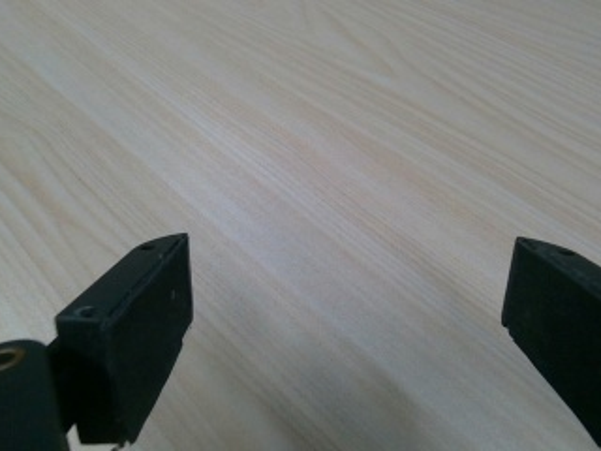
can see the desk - true
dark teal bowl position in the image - no dark teal bowl in this image
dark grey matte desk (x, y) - not in view
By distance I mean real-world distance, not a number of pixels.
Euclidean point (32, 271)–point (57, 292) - 0.5 inches
